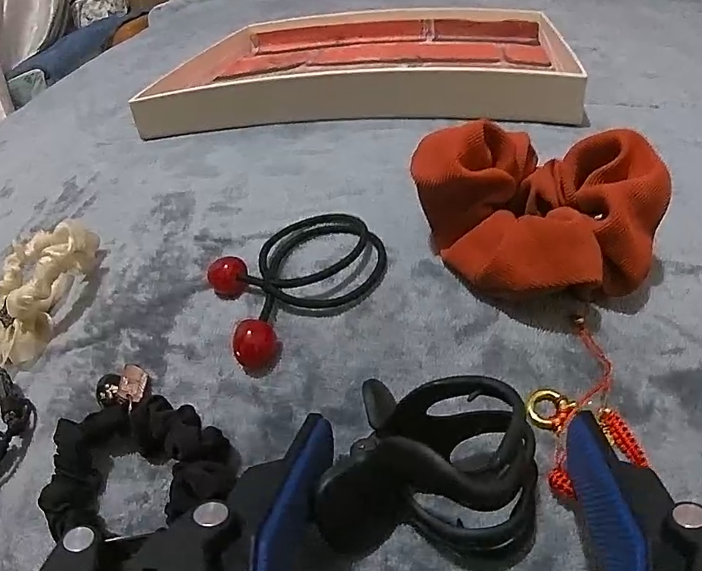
Compute the depth of the surface at [539, 378] in camera coordinates. In metres, please.

Looks like 0.144m.

Compute the depth of the surface at [401, 513] in camera coordinates. In metres, please.

Looks like 0.114m.

Compute the depth of the surface at [214, 466] in camera coordinates. In metres, please.

Looks like 0.124m.

Compute the depth of the surface at [96, 37] in camera coordinates. In metres, please.

Looks like 1.584m.

Compute the depth of the surface at [585, 171] in camera coordinates. In metres, please.

Looks like 0.157m.

Compute the depth of the surface at [352, 256] in camera coordinates. In metres, please.

Looks like 0.184m.

Tell me how far into the scene the surface at [321, 52] sits, measured from the camera. In metres, please.

Close to 0.460m.

What distance separates the surface at [321, 52] from the surface at [96, 37]? In metres, please.

About 1.729m.

